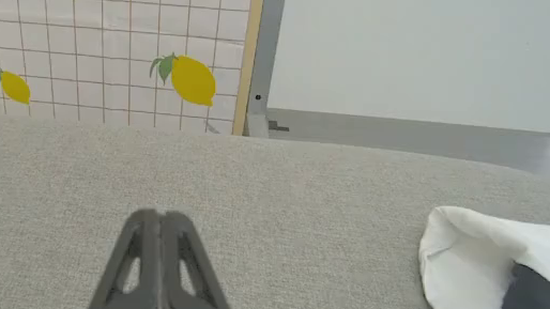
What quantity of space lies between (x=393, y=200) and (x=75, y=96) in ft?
2.329

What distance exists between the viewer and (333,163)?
451mm

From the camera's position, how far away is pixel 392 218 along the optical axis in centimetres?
38.9

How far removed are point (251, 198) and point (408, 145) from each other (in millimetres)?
921

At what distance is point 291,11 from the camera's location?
3.472ft

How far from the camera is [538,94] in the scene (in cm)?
119.3

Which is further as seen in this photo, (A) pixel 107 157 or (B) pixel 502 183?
(B) pixel 502 183

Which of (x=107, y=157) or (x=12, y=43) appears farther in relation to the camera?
(x=12, y=43)

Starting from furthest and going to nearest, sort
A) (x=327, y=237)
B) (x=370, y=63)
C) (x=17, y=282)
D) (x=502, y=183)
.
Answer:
1. (x=370, y=63)
2. (x=502, y=183)
3. (x=327, y=237)
4. (x=17, y=282)

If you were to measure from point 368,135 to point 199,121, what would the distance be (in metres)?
0.414

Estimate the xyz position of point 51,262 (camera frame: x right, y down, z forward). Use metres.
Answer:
(-0.124, 0.062, 0.279)

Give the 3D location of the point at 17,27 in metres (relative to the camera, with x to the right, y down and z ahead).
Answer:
(-0.446, -0.228, 0.865)

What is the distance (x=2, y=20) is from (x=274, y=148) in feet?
2.164

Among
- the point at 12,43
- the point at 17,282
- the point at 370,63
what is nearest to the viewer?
the point at 17,282

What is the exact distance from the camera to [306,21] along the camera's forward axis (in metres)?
1.073

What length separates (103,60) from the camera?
910mm

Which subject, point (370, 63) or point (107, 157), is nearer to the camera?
point (107, 157)

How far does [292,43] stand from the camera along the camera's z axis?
1.091 meters

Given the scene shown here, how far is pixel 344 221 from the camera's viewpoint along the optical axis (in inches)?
14.71

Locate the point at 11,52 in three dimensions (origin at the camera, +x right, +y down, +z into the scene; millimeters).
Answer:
(-472, -189, 888)

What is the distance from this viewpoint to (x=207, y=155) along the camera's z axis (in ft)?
1.370

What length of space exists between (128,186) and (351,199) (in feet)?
0.523

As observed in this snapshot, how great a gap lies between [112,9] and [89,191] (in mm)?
608
